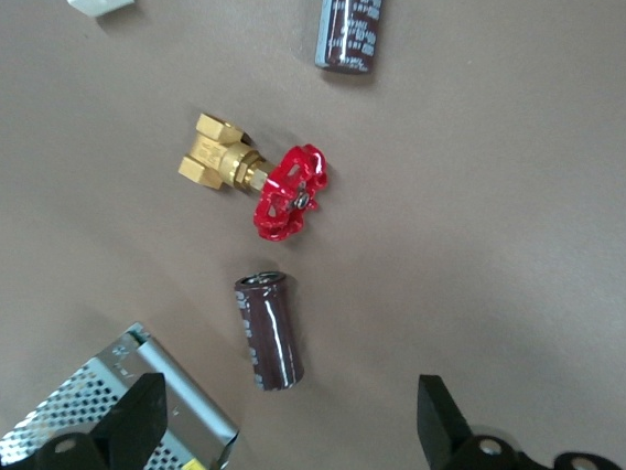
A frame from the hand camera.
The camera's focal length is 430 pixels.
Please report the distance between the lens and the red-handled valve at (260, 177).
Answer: 21.5 cm
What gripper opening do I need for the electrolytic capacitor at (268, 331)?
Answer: 2.5 cm
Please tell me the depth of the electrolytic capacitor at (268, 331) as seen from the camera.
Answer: 23.1 cm
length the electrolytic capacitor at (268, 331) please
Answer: 6.6 cm
